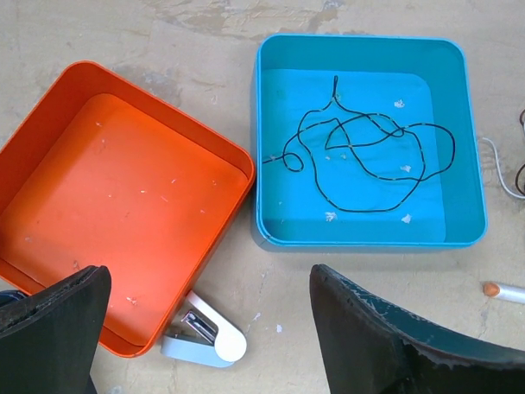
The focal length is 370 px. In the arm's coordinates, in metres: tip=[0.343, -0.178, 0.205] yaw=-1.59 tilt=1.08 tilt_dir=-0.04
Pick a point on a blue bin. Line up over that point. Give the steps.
Blue bin: pixel (401, 73)
Spot straight below the gripper: (210, 290)
Gap right in the image ≈ 0.193 m
Gap up in the image ≈ 0.216 m
Image right, in the arm's axes = (cos(yaw), sin(yaw)) = (cos(-1.59), sin(-1.59)) = (-0.019, -1.000)
Image up, in the arm's axes = (-sin(yaw), cos(yaw)) = (1.000, -0.019)
Move = gap right * image right + gap up * image up = 0.193 * (-0.019, -1.000) + 0.216 * (1.000, -0.019) = (0.212, -0.197) m
Target = tip + move = (0.343, -0.178) + (0.212, -0.197) = (0.555, -0.375) m
Distance to move = sqrt(0.212^2 + (-0.197)^2) = 0.289 m
Already lined up (within 0.02 m)? 0.289 >= 0.02, so no
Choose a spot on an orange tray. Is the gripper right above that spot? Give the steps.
Orange tray: pixel (110, 187)
Spot straight below the gripper: (210, 290)
Gap right in the image ≈ -0.094 m
Gap up in the image ≈ 0.093 m
Image right, in the arm's axes = (cos(yaw), sin(yaw)) = (cos(-1.59), sin(-1.59)) = (-0.019, -1.000)
Image up, in the arm's axes = (-sin(yaw), cos(yaw)) = (1.000, -0.019)
Move = gap right * image right + gap up * image up = -0.094 * (-0.019, -1.000) + 0.093 * (1.000, -0.019) = (0.095, 0.092) m
Target = tip + move = (0.343, -0.178) + (0.095, 0.092) = (0.438, -0.086) m
Distance to move = sqrt(0.095^2 + 0.092^2) = 0.132 m
Lined up (within 0.02 m)? 0.132 >= 0.02, so no
